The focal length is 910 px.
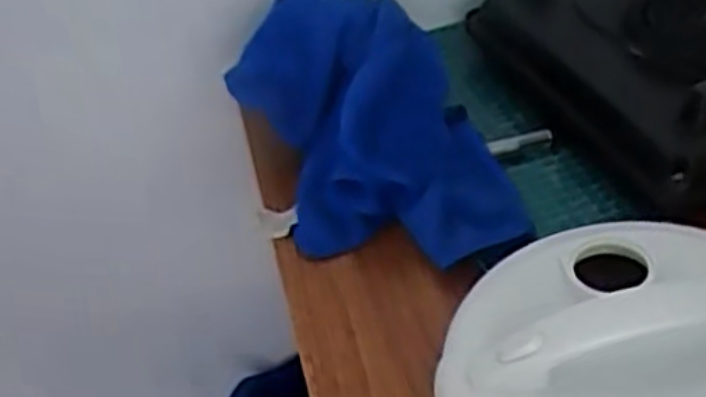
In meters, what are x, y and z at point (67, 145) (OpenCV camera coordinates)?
(-0.242, -0.045, 0.790)

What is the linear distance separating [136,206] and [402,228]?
1.150ft

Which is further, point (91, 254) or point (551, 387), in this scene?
point (91, 254)

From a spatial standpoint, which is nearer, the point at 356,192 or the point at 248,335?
the point at 356,192

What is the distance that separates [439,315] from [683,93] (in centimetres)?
19.6

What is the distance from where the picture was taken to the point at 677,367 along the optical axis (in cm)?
40.9

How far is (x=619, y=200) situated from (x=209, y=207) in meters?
0.470

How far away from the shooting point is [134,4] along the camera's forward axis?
58.8cm

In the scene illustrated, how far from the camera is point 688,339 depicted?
0.412 metres

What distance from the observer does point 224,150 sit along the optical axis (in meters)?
0.847

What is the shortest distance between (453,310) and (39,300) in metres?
0.592

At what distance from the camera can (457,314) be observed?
479 millimetres

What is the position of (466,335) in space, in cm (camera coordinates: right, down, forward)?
(5.8, 7.1, 46.3)

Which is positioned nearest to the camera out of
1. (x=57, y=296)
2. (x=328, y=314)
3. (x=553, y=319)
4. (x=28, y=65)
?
(x=553, y=319)

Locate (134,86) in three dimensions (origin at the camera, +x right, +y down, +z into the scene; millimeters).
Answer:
(-165, -84, 705)

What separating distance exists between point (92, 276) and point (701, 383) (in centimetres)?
66.6

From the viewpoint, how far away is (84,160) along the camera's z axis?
0.797 m

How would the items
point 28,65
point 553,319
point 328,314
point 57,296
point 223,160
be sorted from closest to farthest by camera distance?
1. point 553,319
2. point 328,314
3. point 28,65
4. point 223,160
5. point 57,296

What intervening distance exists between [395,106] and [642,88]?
157 millimetres

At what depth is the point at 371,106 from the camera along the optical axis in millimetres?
571

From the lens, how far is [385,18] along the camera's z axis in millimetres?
605

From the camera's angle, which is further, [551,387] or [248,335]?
[248,335]

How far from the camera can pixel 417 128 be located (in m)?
0.575
